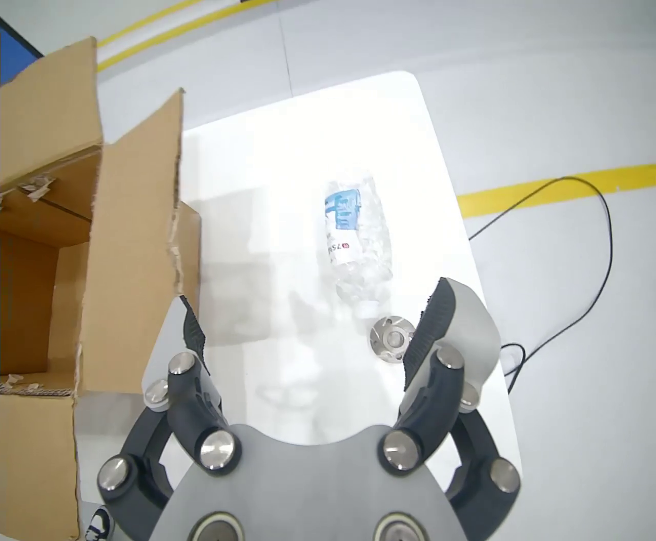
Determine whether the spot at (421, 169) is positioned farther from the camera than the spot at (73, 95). yes
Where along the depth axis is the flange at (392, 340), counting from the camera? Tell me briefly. Somewhere near 30.2 centimetres.
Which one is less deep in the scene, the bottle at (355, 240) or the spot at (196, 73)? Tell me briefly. Should be the bottle at (355, 240).
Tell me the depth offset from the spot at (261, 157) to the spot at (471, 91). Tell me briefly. 66.0 centimetres.
